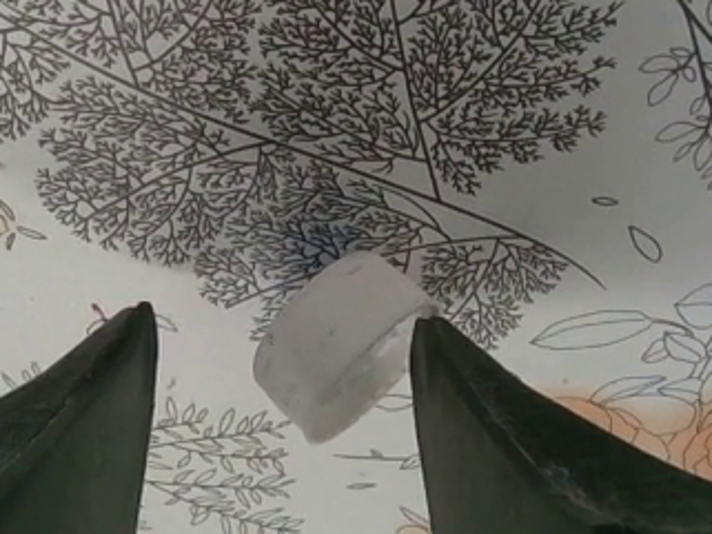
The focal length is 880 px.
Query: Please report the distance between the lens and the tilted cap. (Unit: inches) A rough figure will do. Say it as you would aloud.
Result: Five inches
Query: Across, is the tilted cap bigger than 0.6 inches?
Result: Yes
